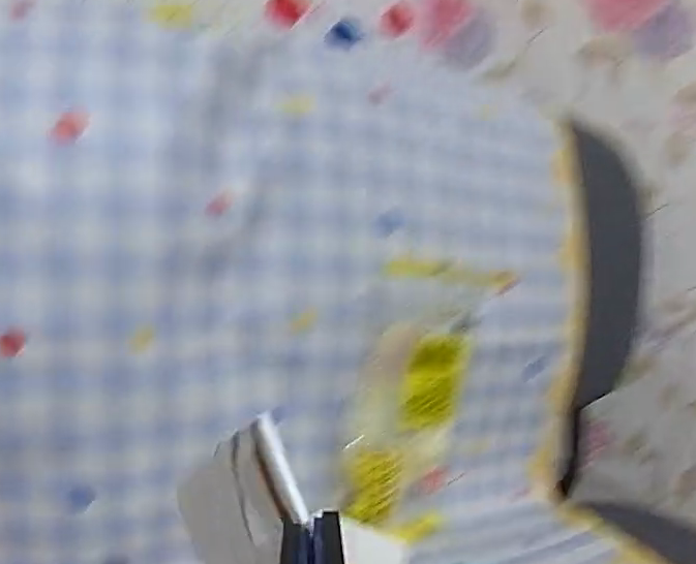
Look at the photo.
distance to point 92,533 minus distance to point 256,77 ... -0.057 m.
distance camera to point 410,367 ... 0.442 m.
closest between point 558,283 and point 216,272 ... Point 216,272.
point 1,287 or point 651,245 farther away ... Point 651,245.
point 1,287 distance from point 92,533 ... 0.155 m.
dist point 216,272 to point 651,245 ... 0.517 m.
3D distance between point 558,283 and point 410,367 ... 0.172 m.
